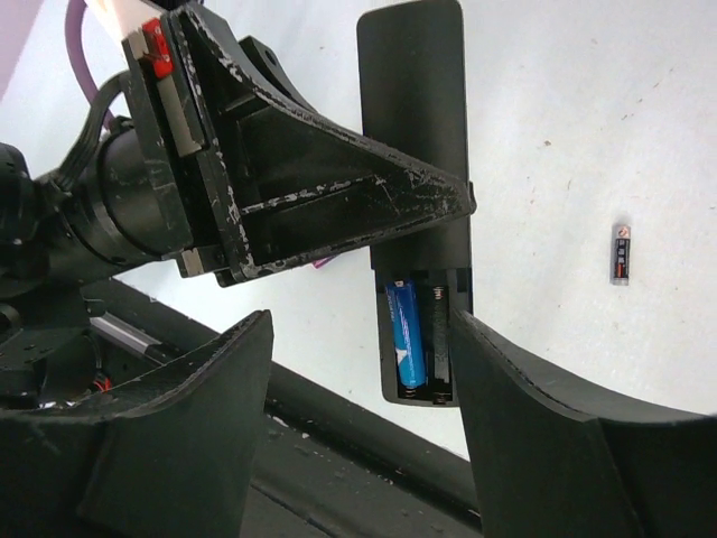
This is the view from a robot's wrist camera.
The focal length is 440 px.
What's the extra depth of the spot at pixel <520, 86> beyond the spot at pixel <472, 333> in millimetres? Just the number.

226

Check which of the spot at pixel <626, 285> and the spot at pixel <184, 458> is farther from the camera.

spot at pixel <626, 285>

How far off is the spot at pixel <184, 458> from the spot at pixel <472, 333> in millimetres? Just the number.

77

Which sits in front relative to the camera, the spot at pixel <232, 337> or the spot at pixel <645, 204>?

spot at pixel <232, 337>

